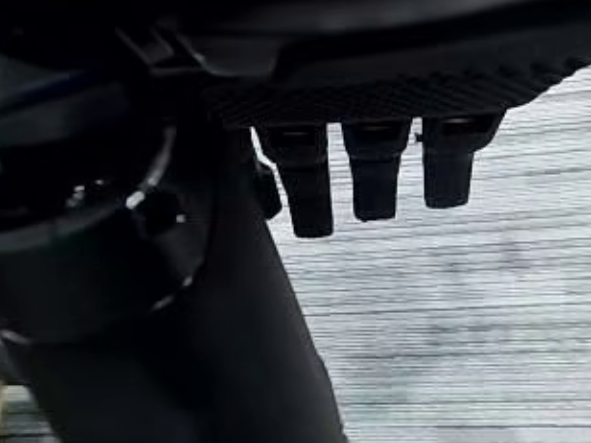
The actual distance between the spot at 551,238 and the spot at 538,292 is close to 6.1 centimeters.
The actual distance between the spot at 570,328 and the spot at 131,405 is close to 57.2 centimeters.
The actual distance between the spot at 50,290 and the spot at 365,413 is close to 53.1 centimeters.
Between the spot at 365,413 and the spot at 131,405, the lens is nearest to the spot at 131,405.
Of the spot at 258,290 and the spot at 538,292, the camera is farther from the spot at 538,292.
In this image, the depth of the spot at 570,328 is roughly 55.3 centimeters.
